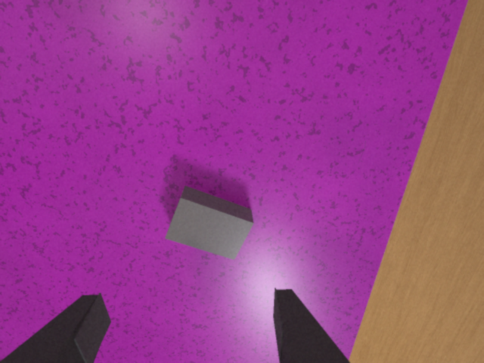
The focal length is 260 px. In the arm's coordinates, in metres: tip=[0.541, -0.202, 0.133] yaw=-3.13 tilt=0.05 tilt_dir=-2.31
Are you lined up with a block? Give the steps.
Block: pixel (209, 223)
Spot straight below the gripper: (207, 191)
Gap right in the image ≈ 0.002 m
Gap up in the image ≈ -0.016 m
Image right, in the arm's axes = (cos(yaw), sin(yaw)) = (cos(-3.13), sin(-3.13)) = (-1.000, -0.012)
Image up, in the arm's axes = (-sin(yaw), cos(yaw)) = (0.012, -1.000)
Move = gap right * image right + gap up * image up = 0.002 * (-1.000, -0.012) + (-0.016) * (0.012, -1.000) = (-0.002, 0.016) m
New position = tip + move = (0.541, -0.202) + (-0.002, 0.016) = (0.539, -0.186) m
Length of the move = sqrt((-0.002)^2 + 0.016^2) = 0.016 m
Lined up (within 0.02 m)? 0.016 < 0.02, so yes
